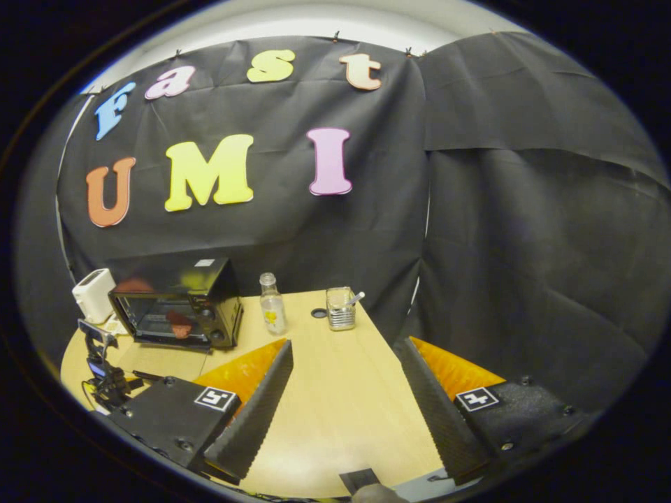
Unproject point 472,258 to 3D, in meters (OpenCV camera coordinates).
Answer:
(0.492, 0.027, 0.697)

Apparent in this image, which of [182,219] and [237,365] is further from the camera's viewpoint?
[182,219]

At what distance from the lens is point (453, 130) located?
66.7cm

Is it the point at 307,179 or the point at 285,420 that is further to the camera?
the point at 307,179

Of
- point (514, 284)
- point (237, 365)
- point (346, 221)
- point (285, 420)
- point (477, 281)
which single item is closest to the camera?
point (237, 365)

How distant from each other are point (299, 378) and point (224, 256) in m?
0.587

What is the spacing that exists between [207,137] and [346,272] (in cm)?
84.8

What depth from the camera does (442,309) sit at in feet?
2.802

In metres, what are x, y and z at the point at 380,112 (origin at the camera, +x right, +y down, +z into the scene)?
(0.182, -0.669, 0.760)

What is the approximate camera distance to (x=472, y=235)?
2.267ft

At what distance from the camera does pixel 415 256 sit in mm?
993

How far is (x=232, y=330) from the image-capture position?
20.13 inches

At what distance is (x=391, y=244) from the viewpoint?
0.948 m

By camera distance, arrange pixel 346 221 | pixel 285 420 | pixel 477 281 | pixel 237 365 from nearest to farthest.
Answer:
pixel 237 365 < pixel 285 420 < pixel 477 281 < pixel 346 221

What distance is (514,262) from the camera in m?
0.527

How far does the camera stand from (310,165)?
779 mm

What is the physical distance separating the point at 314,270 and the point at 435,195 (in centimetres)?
61.8

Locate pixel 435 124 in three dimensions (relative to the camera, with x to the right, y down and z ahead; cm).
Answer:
(42.2, -63.1, 75.1)

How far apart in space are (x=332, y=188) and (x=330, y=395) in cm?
74.6

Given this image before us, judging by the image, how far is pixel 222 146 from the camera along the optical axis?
0.673 meters

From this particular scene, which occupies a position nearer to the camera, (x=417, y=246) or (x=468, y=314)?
(x=468, y=314)

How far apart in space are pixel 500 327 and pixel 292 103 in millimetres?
1206

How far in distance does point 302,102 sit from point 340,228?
0.616m
